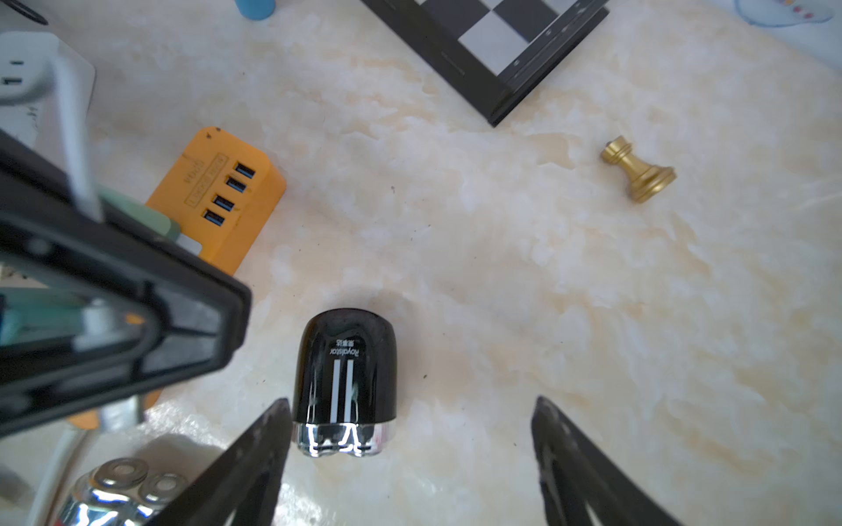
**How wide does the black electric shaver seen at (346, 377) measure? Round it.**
5 cm.

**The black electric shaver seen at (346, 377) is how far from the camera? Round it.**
16 cm.

